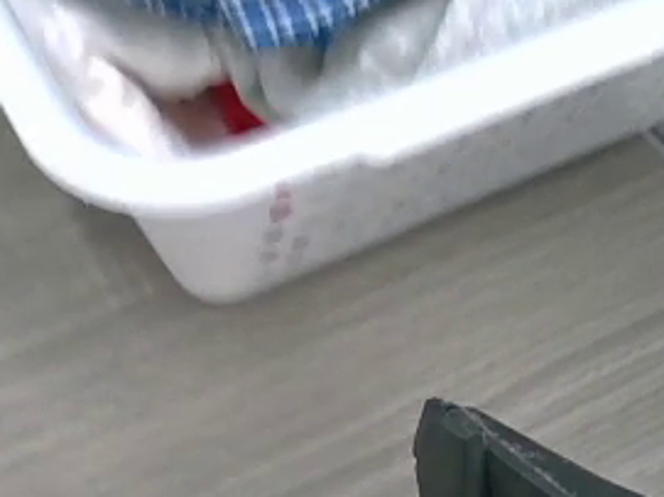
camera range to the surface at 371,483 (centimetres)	26.6
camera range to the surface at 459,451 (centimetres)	14.2
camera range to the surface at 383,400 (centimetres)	28.2
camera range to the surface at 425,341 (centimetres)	29.6
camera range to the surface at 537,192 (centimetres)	33.3
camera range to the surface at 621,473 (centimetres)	27.3
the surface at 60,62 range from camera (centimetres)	24.3
